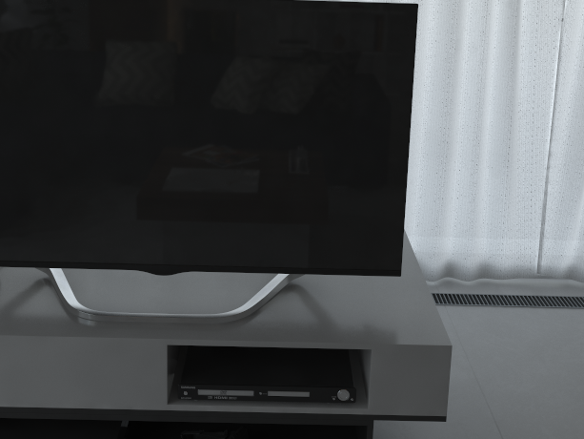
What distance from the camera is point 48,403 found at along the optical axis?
82.2 inches

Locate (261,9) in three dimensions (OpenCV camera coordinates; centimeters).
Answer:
(-7, -50, 198)

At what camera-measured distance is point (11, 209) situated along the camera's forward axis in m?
2.14

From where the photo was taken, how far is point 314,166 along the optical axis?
6.93ft

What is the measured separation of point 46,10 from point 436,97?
1.86 m

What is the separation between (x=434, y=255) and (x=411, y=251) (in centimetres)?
101

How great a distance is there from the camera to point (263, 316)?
2.17 meters

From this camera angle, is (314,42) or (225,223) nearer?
(314,42)

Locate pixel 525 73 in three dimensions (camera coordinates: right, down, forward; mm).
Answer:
(954, -596, 3395)

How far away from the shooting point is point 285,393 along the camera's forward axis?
82.4 inches

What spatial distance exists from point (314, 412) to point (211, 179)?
62 centimetres

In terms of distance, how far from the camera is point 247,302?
7.35 feet

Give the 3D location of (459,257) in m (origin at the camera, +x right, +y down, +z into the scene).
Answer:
(0.72, 0.16, 3.64)

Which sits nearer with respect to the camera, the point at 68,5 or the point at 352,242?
the point at 68,5

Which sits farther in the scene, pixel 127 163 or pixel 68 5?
pixel 127 163

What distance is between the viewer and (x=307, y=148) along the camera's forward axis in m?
2.10

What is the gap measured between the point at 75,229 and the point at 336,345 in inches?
28.3

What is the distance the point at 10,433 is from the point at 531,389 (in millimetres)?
1640

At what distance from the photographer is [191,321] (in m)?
2.11

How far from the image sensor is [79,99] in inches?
80.6

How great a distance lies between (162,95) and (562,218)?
2136 millimetres
